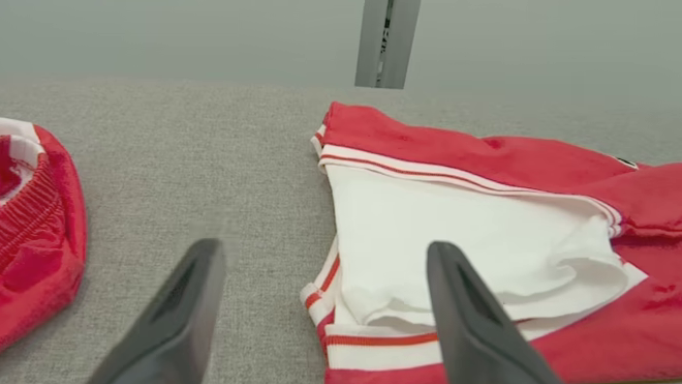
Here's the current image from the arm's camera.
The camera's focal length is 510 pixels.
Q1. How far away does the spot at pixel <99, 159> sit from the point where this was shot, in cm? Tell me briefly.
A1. The camera sees the spot at pixel <99, 159> at a depth of 31.1 cm.

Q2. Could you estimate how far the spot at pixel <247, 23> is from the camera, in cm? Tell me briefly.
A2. The spot at pixel <247, 23> appears at a camera distance of 72.0 cm.

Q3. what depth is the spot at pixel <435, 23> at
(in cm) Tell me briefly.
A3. The spot at pixel <435, 23> sits 75.5 cm from the camera.

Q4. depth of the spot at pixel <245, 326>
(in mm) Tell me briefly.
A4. The spot at pixel <245, 326> appears at a camera distance of 216 mm.

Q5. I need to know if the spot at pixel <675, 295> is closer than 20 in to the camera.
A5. yep

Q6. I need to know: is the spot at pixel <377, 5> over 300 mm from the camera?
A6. yep

